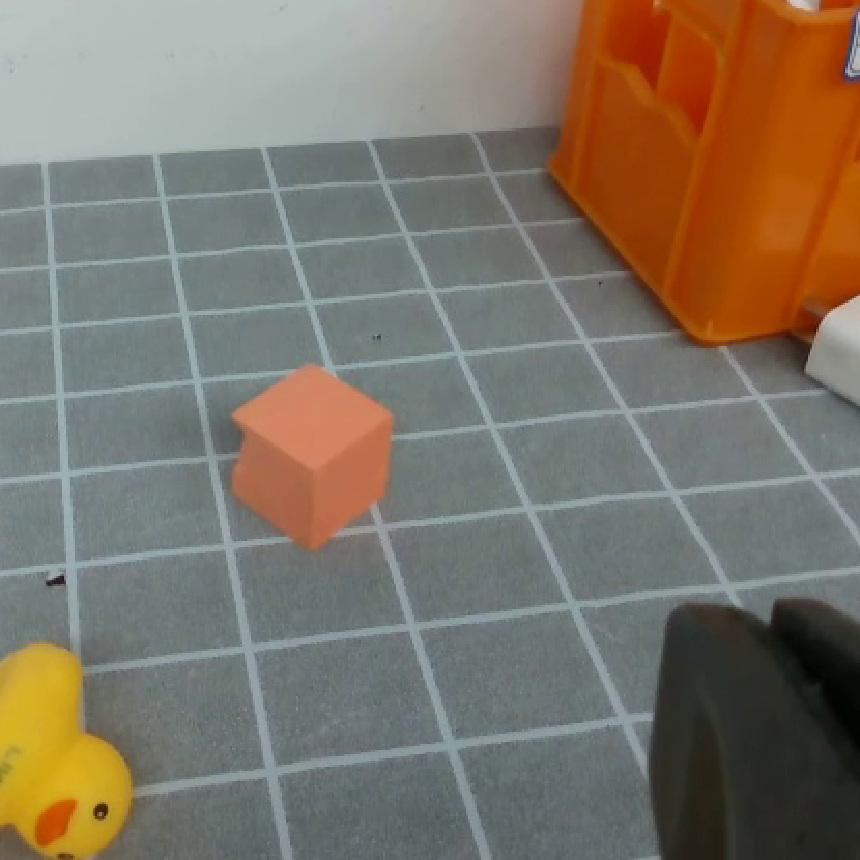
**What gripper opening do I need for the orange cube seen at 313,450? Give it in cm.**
Around 5.5 cm across.

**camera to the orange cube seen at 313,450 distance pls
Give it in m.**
It's roughly 0.376 m from the lens.

